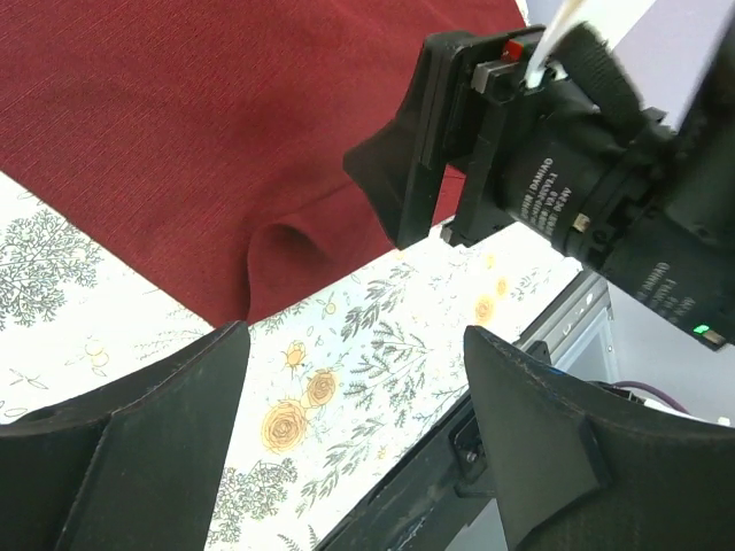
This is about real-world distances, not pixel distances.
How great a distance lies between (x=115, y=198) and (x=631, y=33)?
0.567 m

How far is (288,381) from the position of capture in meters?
0.343

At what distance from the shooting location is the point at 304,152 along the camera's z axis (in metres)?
0.345

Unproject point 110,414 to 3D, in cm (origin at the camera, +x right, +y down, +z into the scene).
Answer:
(-4.1, 2.2, 7.4)

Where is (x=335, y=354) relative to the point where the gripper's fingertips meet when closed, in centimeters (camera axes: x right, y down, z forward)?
(-1.7, 4.3, 22.1)

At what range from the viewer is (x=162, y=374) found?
9.7 centimetres

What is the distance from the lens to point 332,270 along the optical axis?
1.197ft

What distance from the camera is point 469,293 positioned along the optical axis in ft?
1.573

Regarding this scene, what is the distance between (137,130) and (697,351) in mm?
740

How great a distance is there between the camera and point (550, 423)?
8.2cm

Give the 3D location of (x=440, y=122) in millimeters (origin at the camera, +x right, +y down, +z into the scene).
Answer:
(32, -62, 177)

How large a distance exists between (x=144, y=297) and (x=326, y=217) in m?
0.149

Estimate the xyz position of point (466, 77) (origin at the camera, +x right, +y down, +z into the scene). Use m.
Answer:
(0.041, -0.076, 0.168)

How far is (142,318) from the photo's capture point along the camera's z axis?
0.906 ft

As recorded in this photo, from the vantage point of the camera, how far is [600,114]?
17.7cm

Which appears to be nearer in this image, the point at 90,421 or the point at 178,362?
the point at 90,421

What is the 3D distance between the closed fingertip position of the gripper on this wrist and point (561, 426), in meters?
0.080

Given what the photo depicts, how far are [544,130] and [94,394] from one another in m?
0.179

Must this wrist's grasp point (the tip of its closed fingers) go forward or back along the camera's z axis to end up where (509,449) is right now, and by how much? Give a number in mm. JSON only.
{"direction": "back", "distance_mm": 44}

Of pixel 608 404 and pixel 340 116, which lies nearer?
pixel 608 404

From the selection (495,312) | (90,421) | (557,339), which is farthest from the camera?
(557,339)

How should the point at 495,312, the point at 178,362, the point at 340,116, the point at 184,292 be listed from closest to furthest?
the point at 178,362, the point at 184,292, the point at 340,116, the point at 495,312

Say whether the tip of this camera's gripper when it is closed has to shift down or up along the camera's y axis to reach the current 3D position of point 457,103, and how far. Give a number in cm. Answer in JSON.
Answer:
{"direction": "up", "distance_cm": 8.6}

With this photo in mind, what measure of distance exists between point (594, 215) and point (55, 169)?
0.269 m

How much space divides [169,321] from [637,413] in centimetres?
26.9

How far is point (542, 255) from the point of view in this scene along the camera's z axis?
1.872ft

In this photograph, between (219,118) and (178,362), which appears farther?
(219,118)
